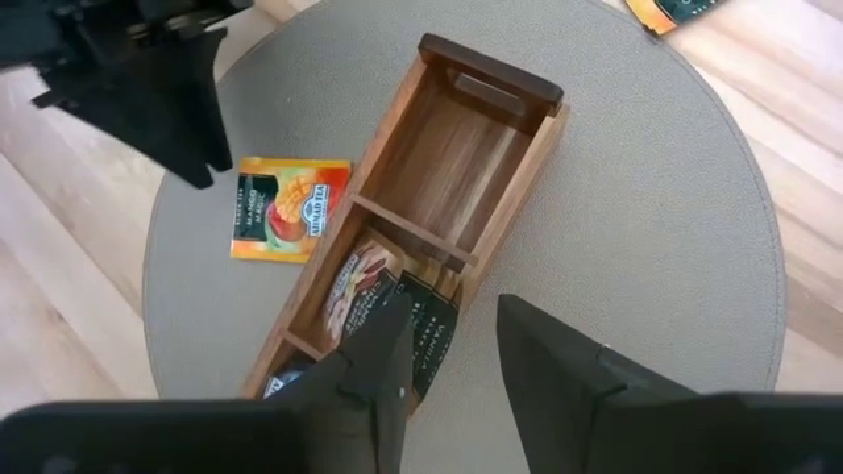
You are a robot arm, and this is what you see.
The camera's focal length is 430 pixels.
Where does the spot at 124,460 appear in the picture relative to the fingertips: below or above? The spot at 124,460 appears below the fingertips in the picture.
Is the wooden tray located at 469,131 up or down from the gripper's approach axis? In the gripper frame, the vertical direction toward the wooden tray located at 469,131 is up.
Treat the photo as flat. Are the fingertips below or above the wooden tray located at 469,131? In the photo, the fingertips are below the wooden tray located at 469,131.
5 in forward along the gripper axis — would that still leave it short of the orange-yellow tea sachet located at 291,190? yes
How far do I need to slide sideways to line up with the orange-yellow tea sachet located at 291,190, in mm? 91 mm to the left to line up with the orange-yellow tea sachet located at 291,190.
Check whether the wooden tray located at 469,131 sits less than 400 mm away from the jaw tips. yes
